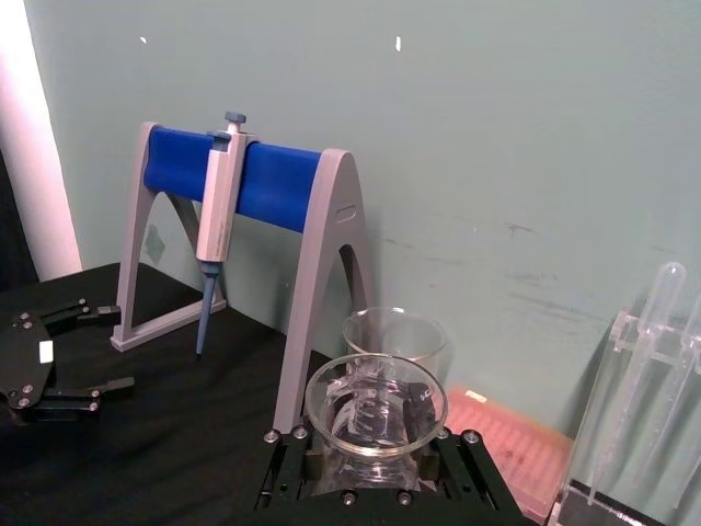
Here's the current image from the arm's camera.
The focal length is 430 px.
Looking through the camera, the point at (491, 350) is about 40 centimeters away.
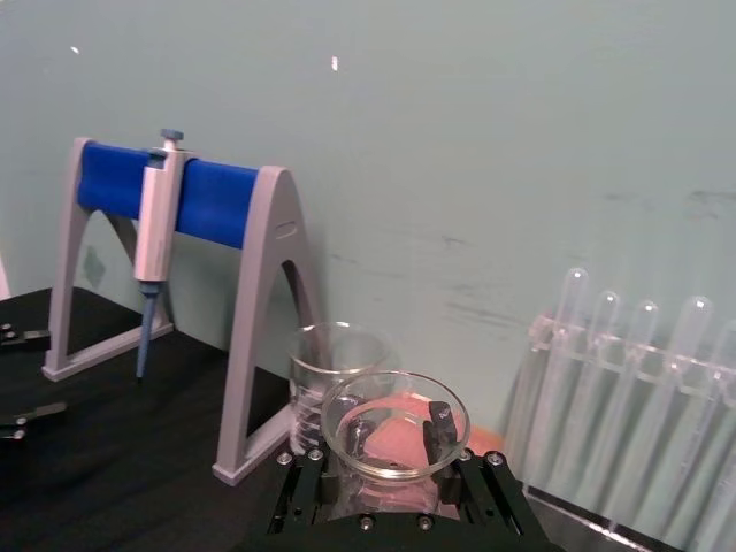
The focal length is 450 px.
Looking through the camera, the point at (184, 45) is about 50 centimeters away.
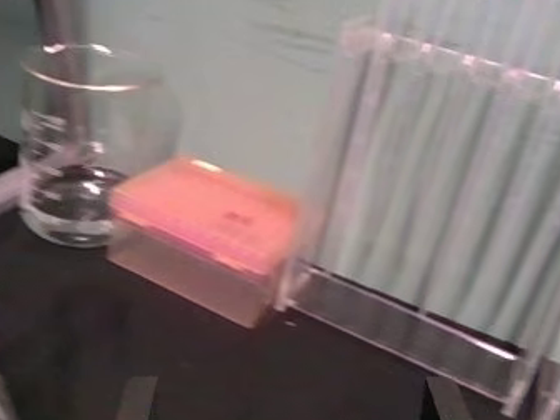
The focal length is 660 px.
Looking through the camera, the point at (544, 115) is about 37 centimeters away.
